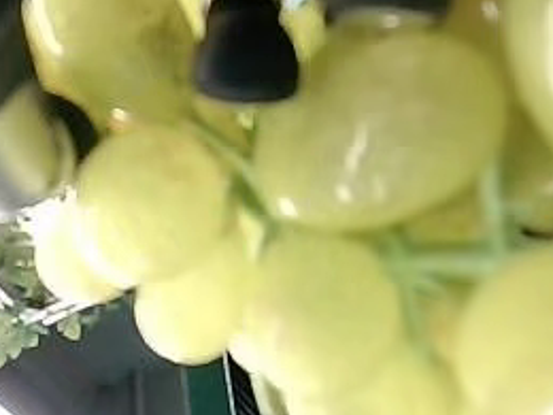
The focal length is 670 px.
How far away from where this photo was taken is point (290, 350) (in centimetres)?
11.0

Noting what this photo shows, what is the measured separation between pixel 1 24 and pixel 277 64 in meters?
0.042

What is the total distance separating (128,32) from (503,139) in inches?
2.33

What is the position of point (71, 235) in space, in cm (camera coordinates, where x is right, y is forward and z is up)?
(-3.5, 11.1, -0.5)

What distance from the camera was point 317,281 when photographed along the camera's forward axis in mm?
109

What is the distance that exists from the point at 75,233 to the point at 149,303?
0.062 ft

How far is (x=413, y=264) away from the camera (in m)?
0.108

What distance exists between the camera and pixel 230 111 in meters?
0.106

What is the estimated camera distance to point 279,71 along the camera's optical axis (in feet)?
0.316

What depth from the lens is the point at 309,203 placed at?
4.06 inches

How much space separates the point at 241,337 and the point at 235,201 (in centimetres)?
2.6

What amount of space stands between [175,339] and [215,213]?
1.02 inches

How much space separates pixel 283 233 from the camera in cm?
11.2

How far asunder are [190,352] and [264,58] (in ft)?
0.180

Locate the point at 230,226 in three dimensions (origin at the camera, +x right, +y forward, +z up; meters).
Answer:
(-0.008, 0.112, -0.003)

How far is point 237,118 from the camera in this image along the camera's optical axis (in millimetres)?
107

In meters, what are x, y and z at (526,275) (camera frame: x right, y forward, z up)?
(0.031, 0.095, -0.008)

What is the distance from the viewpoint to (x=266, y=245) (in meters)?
0.113
